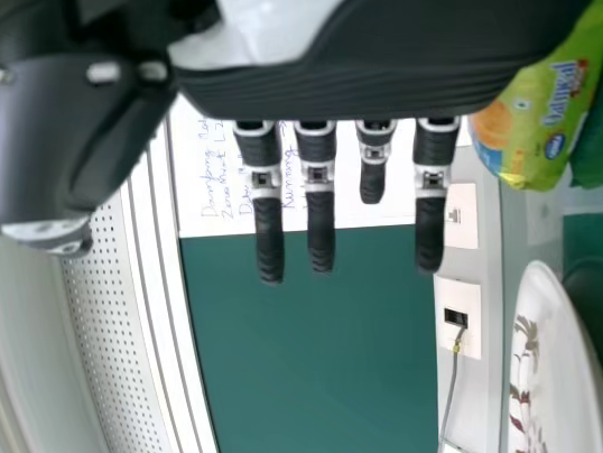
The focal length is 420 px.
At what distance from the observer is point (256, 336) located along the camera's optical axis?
78.9cm

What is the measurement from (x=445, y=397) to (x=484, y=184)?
36.5 cm

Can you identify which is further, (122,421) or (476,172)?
(122,421)

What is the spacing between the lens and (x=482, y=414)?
22.25 inches

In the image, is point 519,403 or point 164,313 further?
point 164,313

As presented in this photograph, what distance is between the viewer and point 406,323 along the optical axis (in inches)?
26.69

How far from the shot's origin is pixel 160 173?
802mm

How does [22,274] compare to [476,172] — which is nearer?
[476,172]

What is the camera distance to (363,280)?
0.697 m

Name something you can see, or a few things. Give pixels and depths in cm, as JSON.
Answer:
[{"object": "biscuit packet", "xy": [543, 112], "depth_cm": 14.0}]

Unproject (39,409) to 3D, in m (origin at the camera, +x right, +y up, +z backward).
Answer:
(-0.621, -0.424, -0.836)

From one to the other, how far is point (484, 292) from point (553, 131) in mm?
432

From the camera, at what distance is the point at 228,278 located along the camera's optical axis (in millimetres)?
793

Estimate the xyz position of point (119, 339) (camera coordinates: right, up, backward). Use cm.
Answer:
(-42.7, -26.0, -92.2)

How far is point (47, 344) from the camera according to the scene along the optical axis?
0.891 meters

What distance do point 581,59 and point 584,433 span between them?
172mm

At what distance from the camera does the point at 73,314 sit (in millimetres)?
975

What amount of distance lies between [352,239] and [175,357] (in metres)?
0.469
